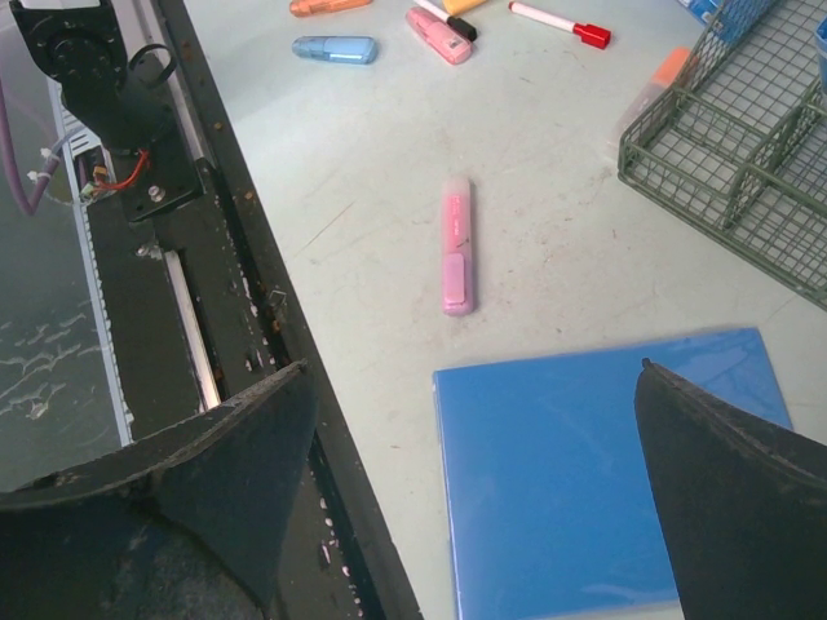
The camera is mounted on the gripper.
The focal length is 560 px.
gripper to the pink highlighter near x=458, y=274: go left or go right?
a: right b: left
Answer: b
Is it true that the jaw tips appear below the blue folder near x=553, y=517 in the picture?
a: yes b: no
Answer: b
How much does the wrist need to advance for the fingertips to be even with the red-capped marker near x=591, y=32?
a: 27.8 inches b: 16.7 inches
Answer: b
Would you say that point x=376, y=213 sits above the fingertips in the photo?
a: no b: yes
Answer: b
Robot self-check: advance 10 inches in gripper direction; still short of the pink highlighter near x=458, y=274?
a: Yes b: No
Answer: b
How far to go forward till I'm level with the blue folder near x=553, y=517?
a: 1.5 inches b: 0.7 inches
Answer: a
